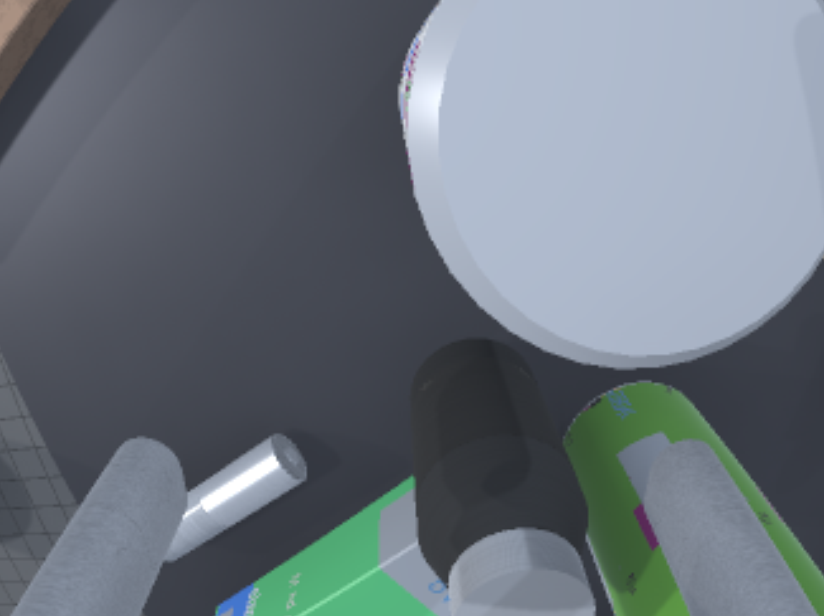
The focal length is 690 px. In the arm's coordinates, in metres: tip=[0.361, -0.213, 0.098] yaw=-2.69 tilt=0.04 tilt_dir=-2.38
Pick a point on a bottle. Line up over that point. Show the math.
Bottle: at (498, 505)
Going straight down, the gripper lands at: (405, 294)
Gap right in the picture ≈ 0.018 m
Gap up in the picture ≈ -0.020 m
Picture right, in the arm's axes = (cos(yaw), sin(yaw)) = (cos(-2.69), sin(-2.69)) = (-0.900, -0.436)
Picture up, in the arm's axes = (-sin(yaw), cos(yaw)) = (0.436, -0.900)
Move = gap right × picture right + gap up × picture up = 0.018 × (-0.900, -0.436) + (-0.020) × (0.436, -0.900) = (-0.025, 0.010) m
Target = tip + move = (0.361, -0.213) + (-0.025, 0.010) = (0.336, -0.203) m
Distance to move = √((-0.025)² + 0.010²) = 0.027 m
Lined up before the move (within 0.02 m)? 0.027 ≥ 0.02, so no
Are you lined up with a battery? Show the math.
Battery: at (239, 493)
Going straight down, the gripper lands at: (405, 294)
Gap right in the picture ≈ -0.056 m
Gap up in the picture ≈ -0.062 m
Picture right, in the arm's axes = (cos(yaw), sin(yaw)) = (cos(-2.69), sin(-2.69)) = (-0.900, -0.436)
Picture up, in the arm's axes = (-sin(yaw), cos(yaw)) = (0.436, -0.900)
Move = gap right × picture right + gap up × picture up = -0.056 × (-0.900, -0.436) + (-0.062) × (0.436, -0.900) = (0.023, 0.080) m
Target = tip + move = (0.361, -0.213) + (0.023, 0.080) = (0.384, -0.133) m
Distance to move = √(0.023² + 0.080²) = 0.083 m
Lined up (within 0.02 m)? 0.083 ≥ 0.02, so no
